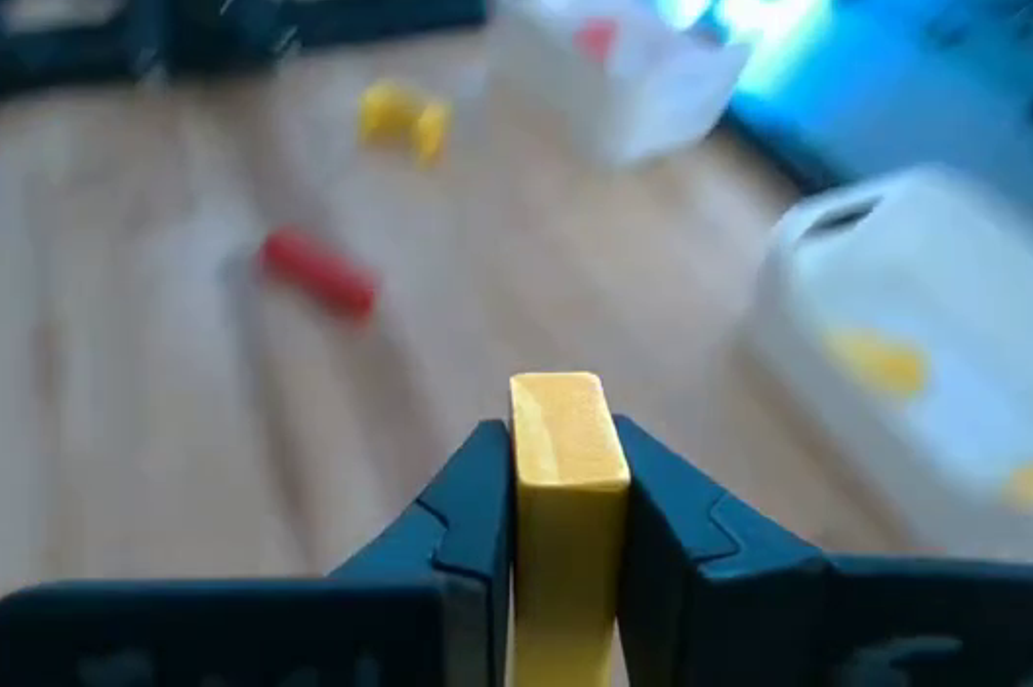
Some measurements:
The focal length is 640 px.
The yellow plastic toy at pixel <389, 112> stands three centimetres high.
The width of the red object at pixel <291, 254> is three centimetres.
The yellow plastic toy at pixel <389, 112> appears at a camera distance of forty-seven centimetres.
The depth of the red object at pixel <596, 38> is fifty-five centimetres.
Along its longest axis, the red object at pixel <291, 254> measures eight centimetres.
